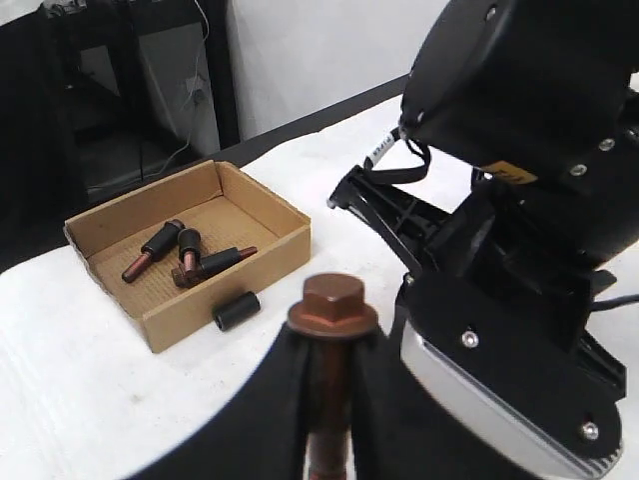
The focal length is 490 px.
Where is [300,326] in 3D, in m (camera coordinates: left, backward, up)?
(0.004, -0.101, -0.022)

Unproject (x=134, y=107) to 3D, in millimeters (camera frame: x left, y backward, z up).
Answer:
(779, -2079, 465)

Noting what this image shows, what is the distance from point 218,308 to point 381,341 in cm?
29.3

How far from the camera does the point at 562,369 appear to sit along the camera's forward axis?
0.151 meters

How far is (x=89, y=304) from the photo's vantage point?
1.330 ft

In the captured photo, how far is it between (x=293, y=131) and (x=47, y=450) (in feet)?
1.461

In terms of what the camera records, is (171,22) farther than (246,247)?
Yes

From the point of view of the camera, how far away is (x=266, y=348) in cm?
36.4

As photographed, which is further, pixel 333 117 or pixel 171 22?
pixel 171 22

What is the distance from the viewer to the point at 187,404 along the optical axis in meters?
0.329

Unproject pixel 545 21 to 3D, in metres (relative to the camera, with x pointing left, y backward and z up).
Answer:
(-0.062, -0.137, 0.054)

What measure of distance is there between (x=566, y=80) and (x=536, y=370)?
8.5 cm

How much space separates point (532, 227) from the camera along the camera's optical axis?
18.6 cm

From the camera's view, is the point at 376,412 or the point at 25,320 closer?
the point at 376,412

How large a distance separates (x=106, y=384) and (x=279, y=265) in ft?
0.492

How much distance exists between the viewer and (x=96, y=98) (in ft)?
7.393

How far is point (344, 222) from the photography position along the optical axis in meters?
0.482

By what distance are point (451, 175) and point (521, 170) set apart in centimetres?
38.6

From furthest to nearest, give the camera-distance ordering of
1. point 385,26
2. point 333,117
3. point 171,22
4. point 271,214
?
1. point 171,22
2. point 385,26
3. point 333,117
4. point 271,214

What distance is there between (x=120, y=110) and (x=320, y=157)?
1.850m

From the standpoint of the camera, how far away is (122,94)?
210.5 cm

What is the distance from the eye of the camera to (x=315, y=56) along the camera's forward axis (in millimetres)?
1110

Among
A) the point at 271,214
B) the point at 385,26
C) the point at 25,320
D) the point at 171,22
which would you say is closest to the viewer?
the point at 25,320
